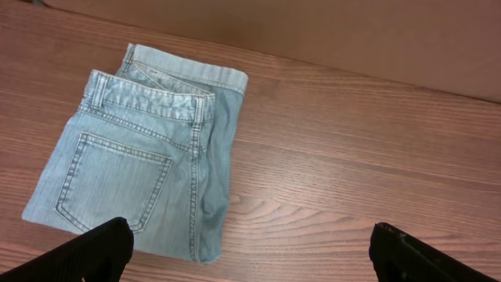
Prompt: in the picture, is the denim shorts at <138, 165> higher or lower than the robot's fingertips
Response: Higher

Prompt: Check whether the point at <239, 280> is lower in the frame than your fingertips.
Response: Yes

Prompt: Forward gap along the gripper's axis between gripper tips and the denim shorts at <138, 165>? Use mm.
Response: About 238 mm

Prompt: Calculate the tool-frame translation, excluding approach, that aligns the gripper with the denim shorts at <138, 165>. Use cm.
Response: 16.1 cm left, 11.7 cm down

